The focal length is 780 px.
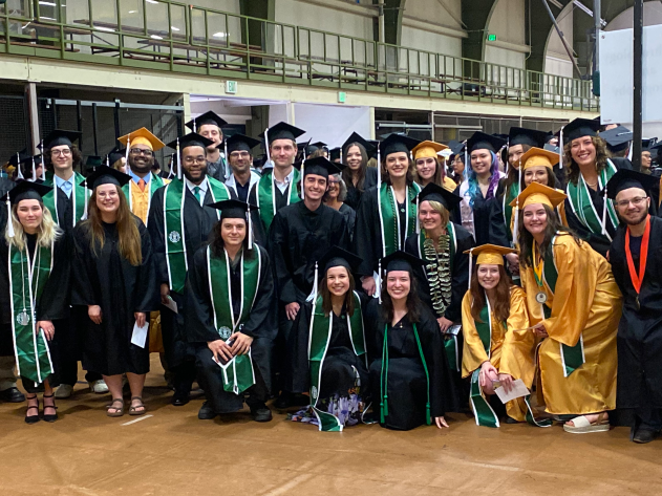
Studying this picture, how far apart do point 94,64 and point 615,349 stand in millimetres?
9850

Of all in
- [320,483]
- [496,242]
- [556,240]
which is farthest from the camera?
[496,242]

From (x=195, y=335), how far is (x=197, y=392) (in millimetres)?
985

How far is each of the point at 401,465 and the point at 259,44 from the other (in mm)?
14206

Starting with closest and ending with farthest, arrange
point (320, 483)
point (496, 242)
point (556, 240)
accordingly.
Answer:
point (320, 483) < point (556, 240) < point (496, 242)

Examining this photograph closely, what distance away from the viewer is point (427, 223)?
5.42m

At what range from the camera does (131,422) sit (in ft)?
17.4

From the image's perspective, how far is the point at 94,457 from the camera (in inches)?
178

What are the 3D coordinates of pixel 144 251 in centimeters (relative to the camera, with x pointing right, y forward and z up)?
(-133, 556, -2)

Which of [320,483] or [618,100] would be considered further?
[618,100]

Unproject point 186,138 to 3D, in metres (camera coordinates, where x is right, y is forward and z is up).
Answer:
(-1.12, 6.02, 0.84)

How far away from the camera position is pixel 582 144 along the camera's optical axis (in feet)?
17.4

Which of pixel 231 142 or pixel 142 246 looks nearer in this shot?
pixel 142 246

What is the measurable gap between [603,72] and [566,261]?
1.44m

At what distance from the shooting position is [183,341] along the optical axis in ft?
18.9

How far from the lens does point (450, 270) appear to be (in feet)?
17.9

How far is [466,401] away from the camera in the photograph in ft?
17.8

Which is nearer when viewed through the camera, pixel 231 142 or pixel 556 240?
pixel 556 240

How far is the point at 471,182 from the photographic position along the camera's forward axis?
258 inches

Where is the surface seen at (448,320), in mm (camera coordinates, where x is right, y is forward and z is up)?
(801, 5380, -494)

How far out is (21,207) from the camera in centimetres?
526

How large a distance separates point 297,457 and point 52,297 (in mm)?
2189

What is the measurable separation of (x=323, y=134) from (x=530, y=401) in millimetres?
14181
